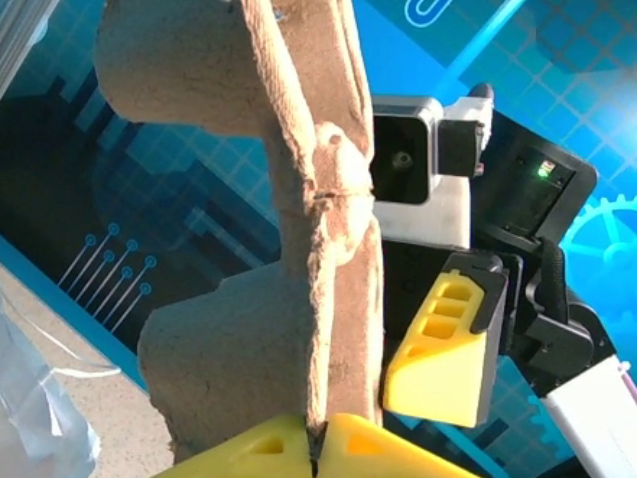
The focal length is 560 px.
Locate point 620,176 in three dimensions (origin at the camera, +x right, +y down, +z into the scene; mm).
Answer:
(368, -76, 688)

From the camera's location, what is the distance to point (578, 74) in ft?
2.20

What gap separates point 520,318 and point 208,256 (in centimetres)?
55.6

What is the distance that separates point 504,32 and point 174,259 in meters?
0.53

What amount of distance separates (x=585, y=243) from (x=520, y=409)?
0.25 metres

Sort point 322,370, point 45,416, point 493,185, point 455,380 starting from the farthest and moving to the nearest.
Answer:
point 45,416
point 493,185
point 455,380
point 322,370

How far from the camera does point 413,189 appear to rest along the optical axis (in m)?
0.24

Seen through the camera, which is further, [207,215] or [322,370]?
[207,215]

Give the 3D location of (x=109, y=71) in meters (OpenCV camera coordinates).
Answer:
(-0.044, -0.035, 0.116)

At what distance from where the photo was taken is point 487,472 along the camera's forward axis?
0.80m

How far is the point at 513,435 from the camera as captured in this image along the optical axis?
787 millimetres

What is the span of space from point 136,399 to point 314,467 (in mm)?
770

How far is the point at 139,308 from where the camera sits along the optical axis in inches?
33.09

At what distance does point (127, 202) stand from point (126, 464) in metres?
0.36

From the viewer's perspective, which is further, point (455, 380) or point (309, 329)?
point (455, 380)

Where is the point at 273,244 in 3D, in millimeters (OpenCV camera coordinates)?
(-63, 8, 785)

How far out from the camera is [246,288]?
121 millimetres

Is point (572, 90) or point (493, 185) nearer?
point (493, 185)

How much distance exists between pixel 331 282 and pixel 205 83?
0.04 meters

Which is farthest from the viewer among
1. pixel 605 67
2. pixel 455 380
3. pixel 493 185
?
pixel 605 67

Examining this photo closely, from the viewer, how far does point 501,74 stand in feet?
2.25

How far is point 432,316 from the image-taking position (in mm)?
200

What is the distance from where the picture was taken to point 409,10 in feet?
2.25
